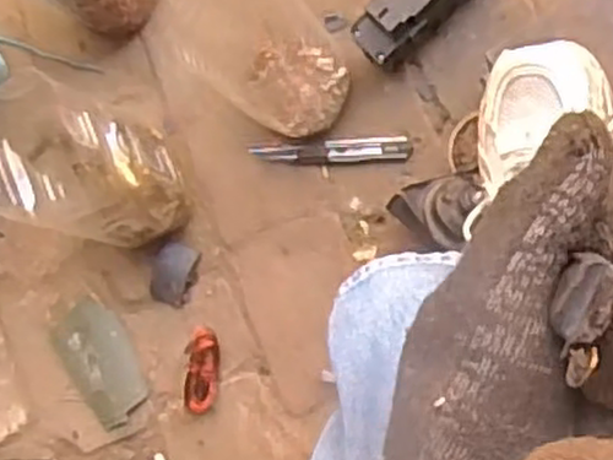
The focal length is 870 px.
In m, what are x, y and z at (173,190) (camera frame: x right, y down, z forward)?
(-0.115, -0.032, 0.828)

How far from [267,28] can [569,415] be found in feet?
2.26

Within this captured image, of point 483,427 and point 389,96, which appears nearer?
point 483,427

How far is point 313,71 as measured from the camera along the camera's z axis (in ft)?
2.69

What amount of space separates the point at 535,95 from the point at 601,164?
0.43 m

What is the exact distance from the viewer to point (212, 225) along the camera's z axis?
33.74 inches

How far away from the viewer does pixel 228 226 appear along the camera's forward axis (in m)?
0.85

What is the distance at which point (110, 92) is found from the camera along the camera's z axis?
2.999 ft

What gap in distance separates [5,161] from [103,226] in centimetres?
10.1

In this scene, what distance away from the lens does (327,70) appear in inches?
32.19

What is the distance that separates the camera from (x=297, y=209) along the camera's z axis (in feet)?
2.72

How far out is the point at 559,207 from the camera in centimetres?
20.1

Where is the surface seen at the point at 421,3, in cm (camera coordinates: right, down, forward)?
(10.0, -19.0, 75.9)

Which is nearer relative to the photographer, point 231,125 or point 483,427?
point 483,427

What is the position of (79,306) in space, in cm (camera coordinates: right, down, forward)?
(-21.5, 7.7, 89.3)

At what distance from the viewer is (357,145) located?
817 mm

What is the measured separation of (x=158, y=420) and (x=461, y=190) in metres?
0.37

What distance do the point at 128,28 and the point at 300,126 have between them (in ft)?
0.67

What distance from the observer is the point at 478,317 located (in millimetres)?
194

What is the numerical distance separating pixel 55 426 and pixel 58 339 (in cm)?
8.5
